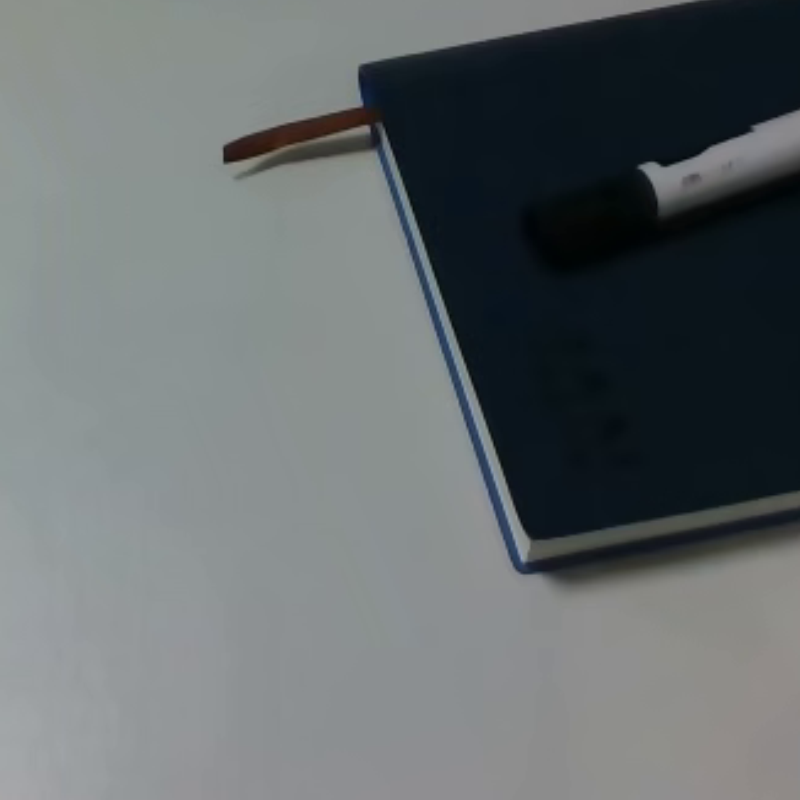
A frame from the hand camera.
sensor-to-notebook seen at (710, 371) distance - 37.0 cm
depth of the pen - 39.2 cm
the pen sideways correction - right: 15.6 cm
